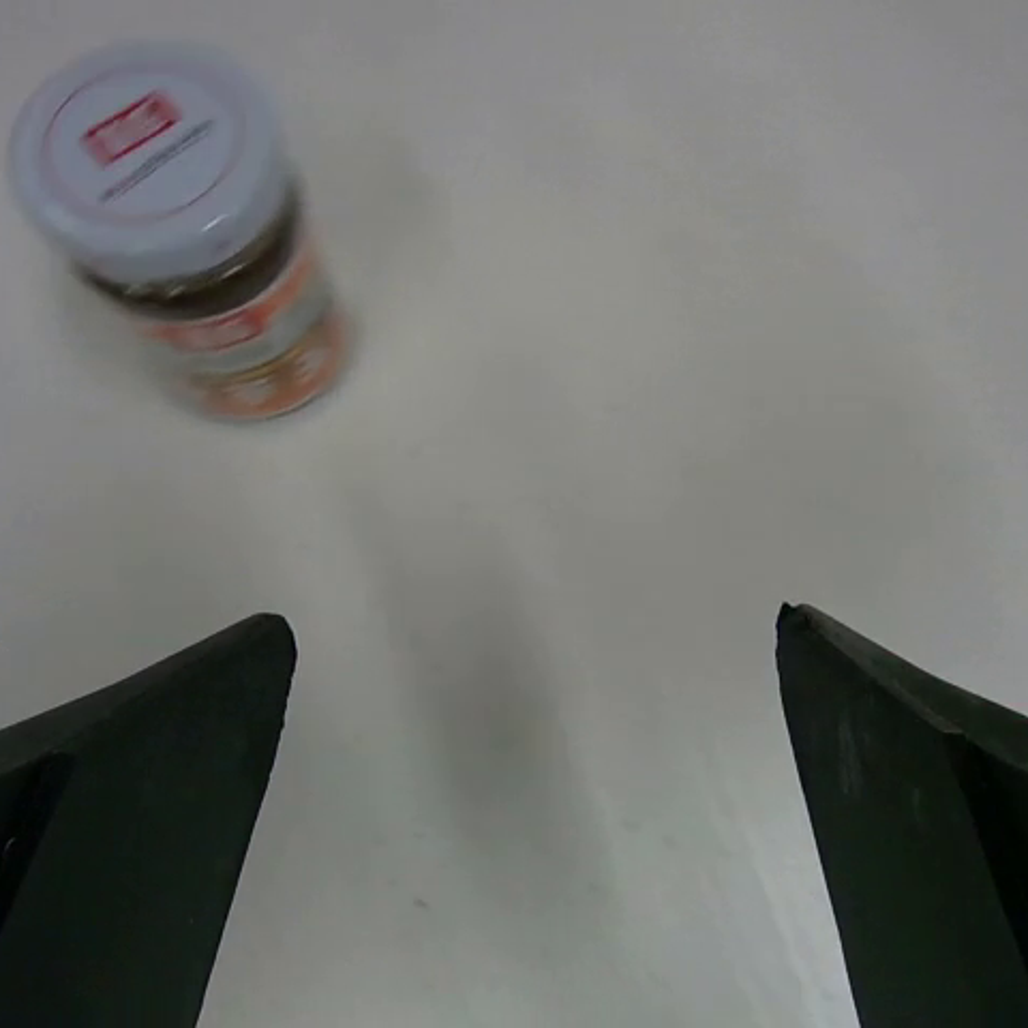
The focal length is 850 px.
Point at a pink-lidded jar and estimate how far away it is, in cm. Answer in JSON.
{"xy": [153, 172], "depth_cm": 19.4}
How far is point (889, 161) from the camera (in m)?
0.323
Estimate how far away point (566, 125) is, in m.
0.321
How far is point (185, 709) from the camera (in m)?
0.109
